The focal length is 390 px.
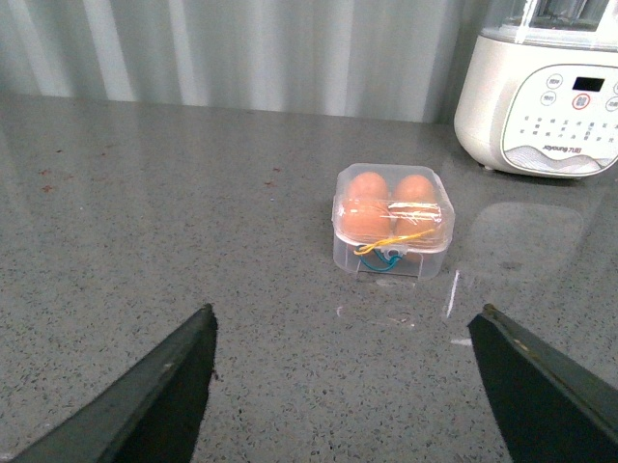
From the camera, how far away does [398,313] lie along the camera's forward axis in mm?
298

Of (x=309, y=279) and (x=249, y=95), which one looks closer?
(x=309, y=279)

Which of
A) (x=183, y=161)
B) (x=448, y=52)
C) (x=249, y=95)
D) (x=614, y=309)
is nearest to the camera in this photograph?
(x=614, y=309)

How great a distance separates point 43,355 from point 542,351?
0.286 metres

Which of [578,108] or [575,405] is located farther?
[578,108]

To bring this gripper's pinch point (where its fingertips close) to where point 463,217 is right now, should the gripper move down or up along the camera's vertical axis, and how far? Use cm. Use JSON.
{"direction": "up", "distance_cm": 4.4}

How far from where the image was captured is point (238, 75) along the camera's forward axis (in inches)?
29.28

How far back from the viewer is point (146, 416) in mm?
64

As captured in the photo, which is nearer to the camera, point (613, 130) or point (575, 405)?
point (575, 405)

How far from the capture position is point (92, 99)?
78.8 cm

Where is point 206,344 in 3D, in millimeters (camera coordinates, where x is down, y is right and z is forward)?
(26, -24, 91)

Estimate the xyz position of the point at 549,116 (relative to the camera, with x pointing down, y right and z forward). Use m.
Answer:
(-0.147, 0.294, 0.464)

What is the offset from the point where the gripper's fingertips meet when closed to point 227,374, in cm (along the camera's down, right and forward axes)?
(6.6, -6.0, 14.3)

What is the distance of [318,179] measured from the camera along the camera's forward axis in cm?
49.9

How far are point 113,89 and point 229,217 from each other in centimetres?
56.3

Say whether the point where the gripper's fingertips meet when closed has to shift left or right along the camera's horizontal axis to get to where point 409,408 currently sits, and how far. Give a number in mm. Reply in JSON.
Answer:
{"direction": "right", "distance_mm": 52}

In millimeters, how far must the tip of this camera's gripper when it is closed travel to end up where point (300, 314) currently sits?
195

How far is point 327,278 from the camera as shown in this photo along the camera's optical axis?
13.04 inches

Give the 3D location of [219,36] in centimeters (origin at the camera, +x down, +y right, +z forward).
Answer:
(-37.3, -16.4, 70.9)

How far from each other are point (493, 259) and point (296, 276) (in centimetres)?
18.9

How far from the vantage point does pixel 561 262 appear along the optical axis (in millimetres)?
365

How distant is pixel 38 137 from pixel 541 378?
0.716 metres

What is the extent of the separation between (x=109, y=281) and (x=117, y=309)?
0.037m

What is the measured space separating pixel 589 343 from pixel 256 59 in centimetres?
68.0

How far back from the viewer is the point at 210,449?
8.06 inches

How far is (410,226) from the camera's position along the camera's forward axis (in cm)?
31.2

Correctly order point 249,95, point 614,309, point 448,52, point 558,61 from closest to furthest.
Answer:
point 614,309
point 558,61
point 448,52
point 249,95
